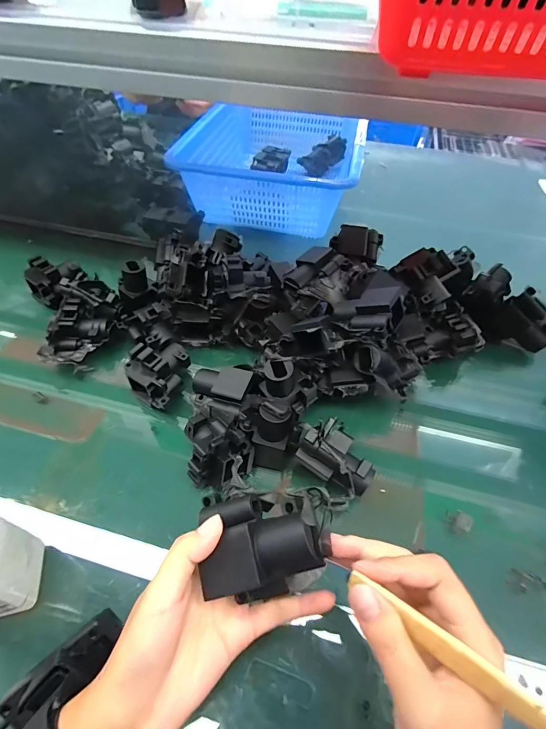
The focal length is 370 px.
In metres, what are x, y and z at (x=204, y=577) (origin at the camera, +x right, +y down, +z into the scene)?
(-0.040, 0.126, 0.218)

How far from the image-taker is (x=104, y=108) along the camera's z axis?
643 mm

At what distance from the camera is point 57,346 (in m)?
0.441

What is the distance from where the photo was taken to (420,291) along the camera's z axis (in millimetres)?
430

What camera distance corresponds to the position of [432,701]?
0.161 meters

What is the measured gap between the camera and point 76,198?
64.4cm

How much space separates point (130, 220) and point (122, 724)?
2.057ft

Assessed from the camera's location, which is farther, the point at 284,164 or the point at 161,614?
the point at 284,164

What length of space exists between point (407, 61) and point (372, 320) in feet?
0.693

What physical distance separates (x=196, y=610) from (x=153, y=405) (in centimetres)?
22.6

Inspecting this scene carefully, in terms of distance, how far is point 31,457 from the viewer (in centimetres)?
112.6

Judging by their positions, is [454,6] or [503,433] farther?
[503,433]

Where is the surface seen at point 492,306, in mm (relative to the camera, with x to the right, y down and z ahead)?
(276, -73, 464)

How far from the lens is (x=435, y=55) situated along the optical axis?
191 millimetres

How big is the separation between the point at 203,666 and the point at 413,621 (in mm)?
121

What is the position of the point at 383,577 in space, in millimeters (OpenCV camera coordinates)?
(57, 110, 191)

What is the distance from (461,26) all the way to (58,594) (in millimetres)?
469

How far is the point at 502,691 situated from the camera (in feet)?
0.514

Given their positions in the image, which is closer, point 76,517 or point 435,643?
point 435,643

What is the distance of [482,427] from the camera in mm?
798

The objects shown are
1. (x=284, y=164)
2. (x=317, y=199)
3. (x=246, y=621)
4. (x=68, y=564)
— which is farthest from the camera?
(x=284, y=164)

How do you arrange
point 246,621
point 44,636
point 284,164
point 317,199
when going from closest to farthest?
point 246,621, point 44,636, point 317,199, point 284,164

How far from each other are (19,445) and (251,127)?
3.620 ft
